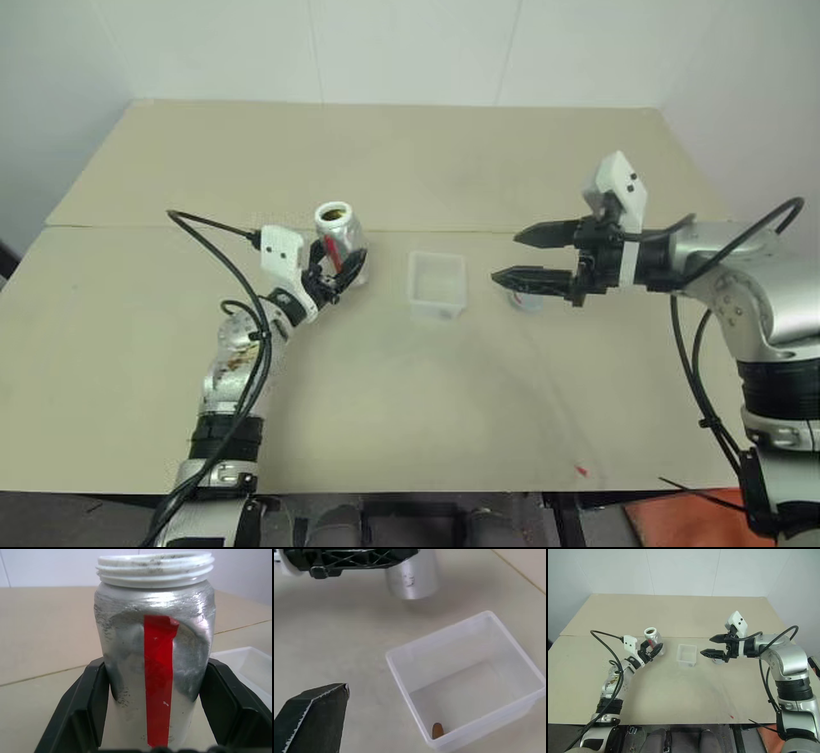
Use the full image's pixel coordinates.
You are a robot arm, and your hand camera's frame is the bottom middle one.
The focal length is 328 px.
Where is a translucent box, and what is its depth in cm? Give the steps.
Position in the image: (465, 683)
Edges: (445, 627), (495, 730)
Size in the image = √((495 − 445)² + (730 − 627)²) = 114 px
Physical size ≈ 8.3 cm
Depth = focal length × physical size / size in the image = 328 × 8.3 / 114 = 23.9 cm
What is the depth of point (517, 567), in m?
0.339
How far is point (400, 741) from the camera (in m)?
0.226
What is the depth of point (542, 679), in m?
0.213
